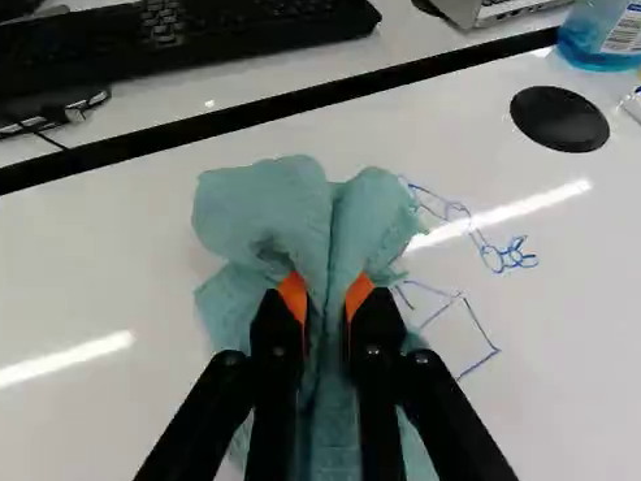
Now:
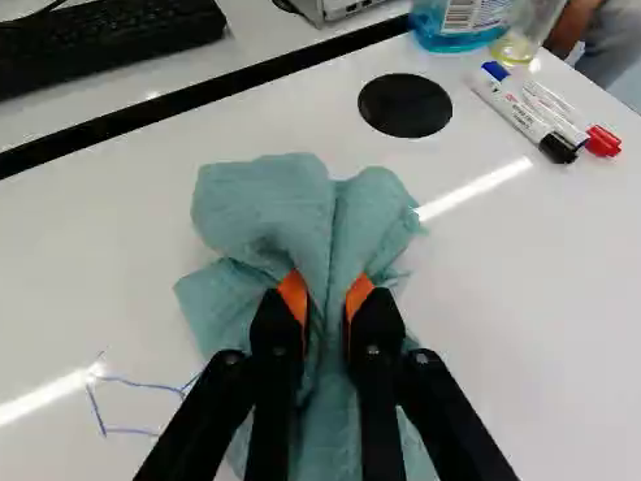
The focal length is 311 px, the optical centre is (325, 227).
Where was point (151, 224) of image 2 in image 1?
hidden
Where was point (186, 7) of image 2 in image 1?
[336, 1]
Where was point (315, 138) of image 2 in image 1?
[470, 142]
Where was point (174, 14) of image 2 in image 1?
[330, 8]
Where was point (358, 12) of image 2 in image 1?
[504, 21]
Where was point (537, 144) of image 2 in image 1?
out of view
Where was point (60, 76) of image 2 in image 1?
[221, 56]
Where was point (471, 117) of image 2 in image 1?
[628, 140]
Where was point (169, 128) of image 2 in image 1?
[325, 117]
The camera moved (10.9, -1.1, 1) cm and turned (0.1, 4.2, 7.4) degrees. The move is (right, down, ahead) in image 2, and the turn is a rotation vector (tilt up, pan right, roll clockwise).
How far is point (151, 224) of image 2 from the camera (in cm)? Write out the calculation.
Match in image 1: hidden, so can't triangulate
Depth ≈ 23.9 cm
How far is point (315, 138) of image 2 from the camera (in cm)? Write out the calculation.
Match in image 1: (470, 142)
Lens distortion: small
Without the rotation = (470, 142) rotated by (-0.1, -4.2, -7.4) degrees = (432, 129)
Disparity in x = 432 − 315 = 117 px
Pixels from centre = 432 − 325 = 107 px
Depth = (focal length × move right − pixels from centre × move ahead) / disparity = (311 × 10.9 − 107 × 1) / 117 = (3389.9 − 107) / 117 = 3282.9 / 117 = 28.1 cm
